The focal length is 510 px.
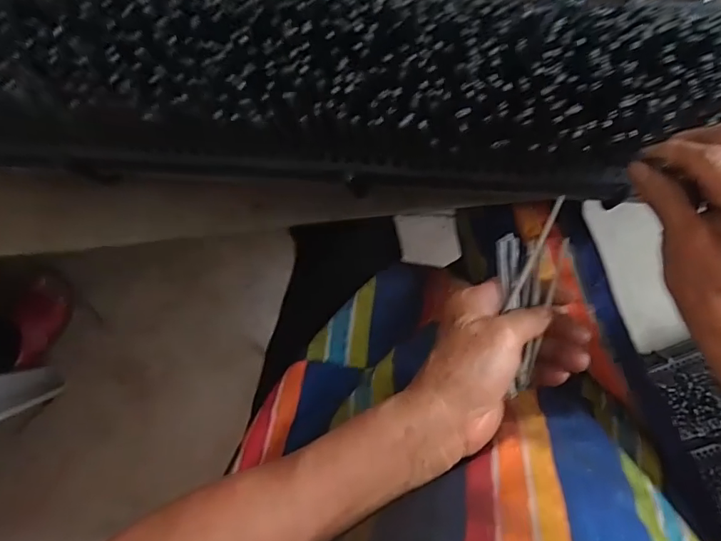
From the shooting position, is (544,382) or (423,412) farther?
(544,382)

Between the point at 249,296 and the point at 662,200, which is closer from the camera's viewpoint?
the point at 662,200

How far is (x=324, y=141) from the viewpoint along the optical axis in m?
0.373

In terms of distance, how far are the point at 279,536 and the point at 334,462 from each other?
0.043 m

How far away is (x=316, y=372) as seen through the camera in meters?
0.429

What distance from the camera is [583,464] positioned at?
0.283 meters

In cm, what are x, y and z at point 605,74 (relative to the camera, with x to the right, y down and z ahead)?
(16.6, -13.3, 32.0)

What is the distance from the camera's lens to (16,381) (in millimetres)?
976

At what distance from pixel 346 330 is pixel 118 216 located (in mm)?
231

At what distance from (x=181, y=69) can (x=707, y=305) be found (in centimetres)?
36.7

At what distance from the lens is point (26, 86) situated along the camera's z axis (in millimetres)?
387

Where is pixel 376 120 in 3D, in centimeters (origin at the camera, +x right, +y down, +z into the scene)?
(1.3, -10.0, 34.0)

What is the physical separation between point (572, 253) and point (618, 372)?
11.0cm

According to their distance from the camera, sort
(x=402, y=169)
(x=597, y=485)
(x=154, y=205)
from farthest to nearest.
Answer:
(x=154, y=205) > (x=402, y=169) > (x=597, y=485)

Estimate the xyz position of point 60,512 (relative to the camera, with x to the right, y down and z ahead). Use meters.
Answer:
(-0.540, 0.445, 1.039)

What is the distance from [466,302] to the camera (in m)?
0.316

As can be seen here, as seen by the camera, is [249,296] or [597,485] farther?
[249,296]

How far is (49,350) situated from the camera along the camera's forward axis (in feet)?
3.387

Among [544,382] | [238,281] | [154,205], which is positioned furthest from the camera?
[238,281]

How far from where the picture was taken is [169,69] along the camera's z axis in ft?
1.189

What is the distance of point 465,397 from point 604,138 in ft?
0.662

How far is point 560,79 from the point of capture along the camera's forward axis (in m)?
0.323

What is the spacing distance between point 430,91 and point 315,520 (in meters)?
0.267
